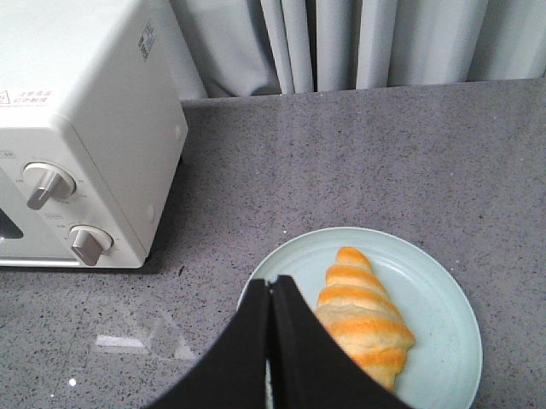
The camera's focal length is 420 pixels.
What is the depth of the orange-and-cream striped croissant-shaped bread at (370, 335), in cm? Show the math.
Real size ≈ 10.0 cm
Endpoints: (330, 267), (395, 376)
Size in pixels = √((395 − 330)² + (376 − 267)²) = 127 px
Distance from the camera = focal length × real size / size in pixels = 420 × 10.0 / 127 = 33.1 cm
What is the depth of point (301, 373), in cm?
6.9
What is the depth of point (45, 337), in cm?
39.2
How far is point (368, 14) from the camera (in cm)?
52.0
